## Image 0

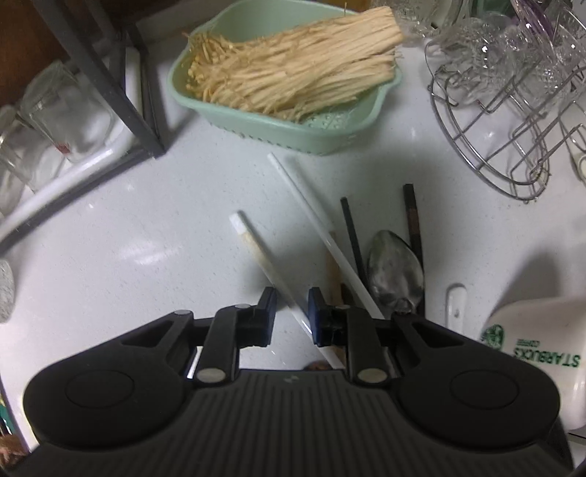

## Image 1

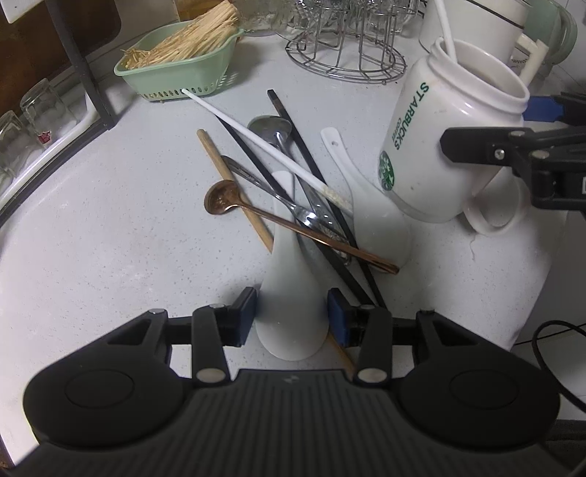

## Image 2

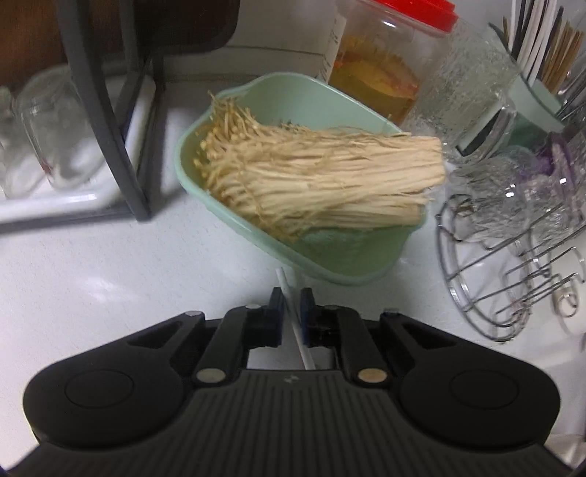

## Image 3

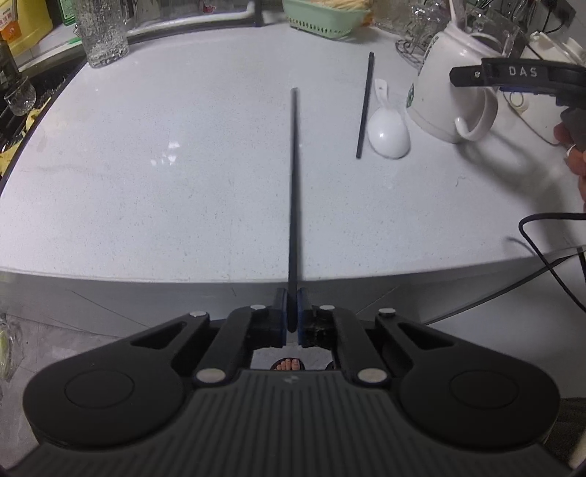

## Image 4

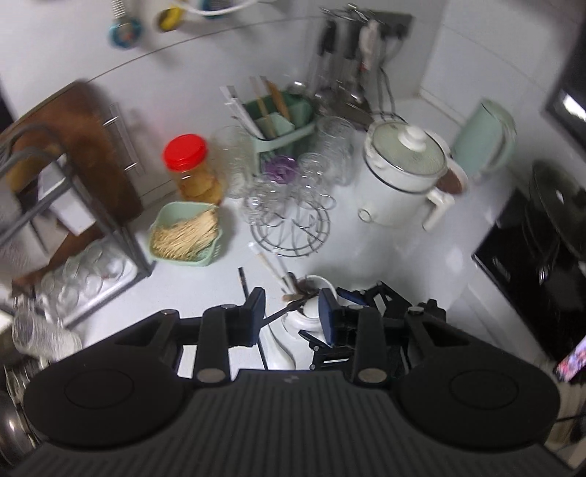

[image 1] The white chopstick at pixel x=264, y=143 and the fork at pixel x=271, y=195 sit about 5 cm from each other.
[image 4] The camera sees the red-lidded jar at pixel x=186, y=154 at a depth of 47 cm.
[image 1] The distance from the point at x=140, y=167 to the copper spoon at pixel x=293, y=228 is 16 cm.
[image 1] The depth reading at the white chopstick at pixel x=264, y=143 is 23 cm.
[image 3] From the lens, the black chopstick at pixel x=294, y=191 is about 21 cm away.
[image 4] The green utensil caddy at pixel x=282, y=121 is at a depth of 56 cm.
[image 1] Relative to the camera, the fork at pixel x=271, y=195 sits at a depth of 21 cm.
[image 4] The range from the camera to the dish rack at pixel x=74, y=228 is 33 cm.
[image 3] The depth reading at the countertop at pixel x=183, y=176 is 21 cm.
